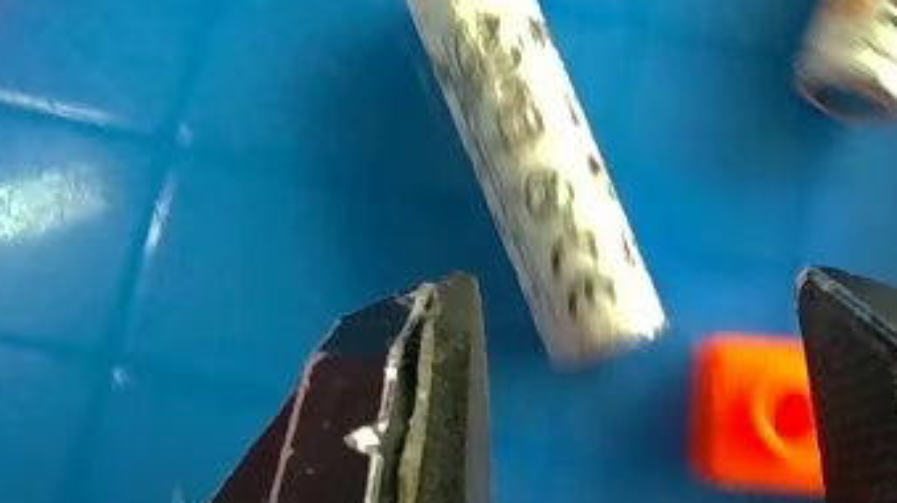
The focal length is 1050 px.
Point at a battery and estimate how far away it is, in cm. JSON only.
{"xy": [546, 183], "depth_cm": 11.3}
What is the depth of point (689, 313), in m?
0.125
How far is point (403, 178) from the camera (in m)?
0.124
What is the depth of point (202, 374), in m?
0.116
